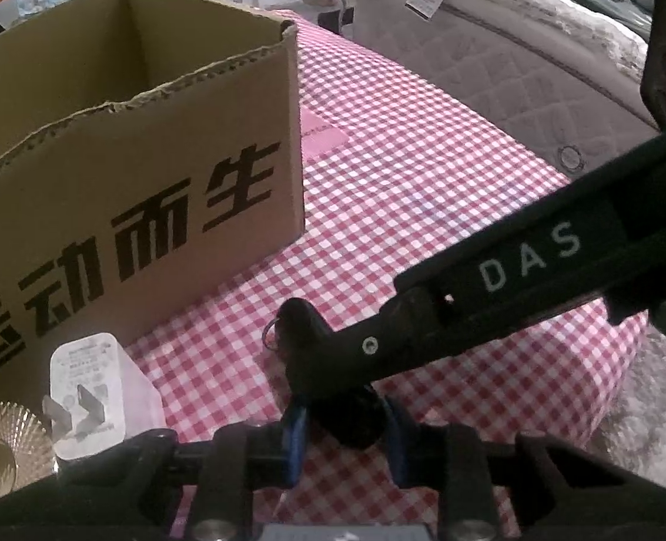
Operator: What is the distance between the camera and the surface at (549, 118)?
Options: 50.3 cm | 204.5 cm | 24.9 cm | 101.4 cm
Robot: 50.3 cm
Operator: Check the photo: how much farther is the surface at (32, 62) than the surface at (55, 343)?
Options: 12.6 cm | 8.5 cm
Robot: 8.5 cm
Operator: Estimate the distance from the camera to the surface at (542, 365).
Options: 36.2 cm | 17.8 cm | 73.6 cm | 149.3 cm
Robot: 17.8 cm
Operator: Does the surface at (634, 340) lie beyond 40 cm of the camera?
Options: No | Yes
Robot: No
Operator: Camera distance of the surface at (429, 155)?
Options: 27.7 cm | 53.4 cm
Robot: 27.7 cm
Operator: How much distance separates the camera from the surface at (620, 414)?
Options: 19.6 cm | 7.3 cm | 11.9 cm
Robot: 19.6 cm
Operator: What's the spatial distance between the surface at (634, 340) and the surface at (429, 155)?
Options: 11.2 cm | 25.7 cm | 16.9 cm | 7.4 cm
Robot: 16.9 cm
